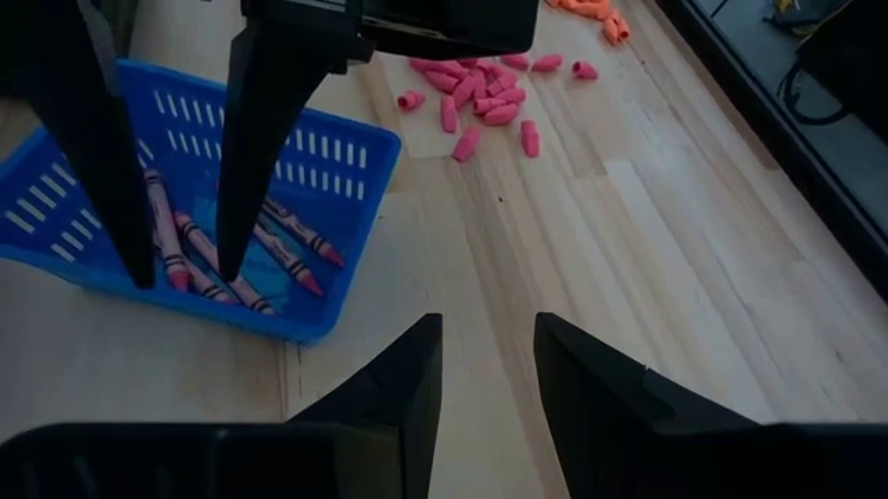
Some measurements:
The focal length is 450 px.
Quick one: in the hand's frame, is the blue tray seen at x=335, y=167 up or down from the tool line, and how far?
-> Up by 1.2 centimetres
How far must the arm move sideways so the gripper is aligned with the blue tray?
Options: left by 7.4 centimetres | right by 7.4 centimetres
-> left by 7.4 centimetres
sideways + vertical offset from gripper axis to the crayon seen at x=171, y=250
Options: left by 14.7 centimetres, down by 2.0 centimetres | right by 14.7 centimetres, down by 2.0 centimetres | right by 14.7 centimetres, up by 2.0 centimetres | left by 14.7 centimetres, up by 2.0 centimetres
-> left by 14.7 centimetres, down by 2.0 centimetres
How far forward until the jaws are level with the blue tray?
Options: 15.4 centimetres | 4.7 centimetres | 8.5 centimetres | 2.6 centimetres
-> 15.4 centimetres
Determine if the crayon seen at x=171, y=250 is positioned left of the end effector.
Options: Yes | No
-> Yes
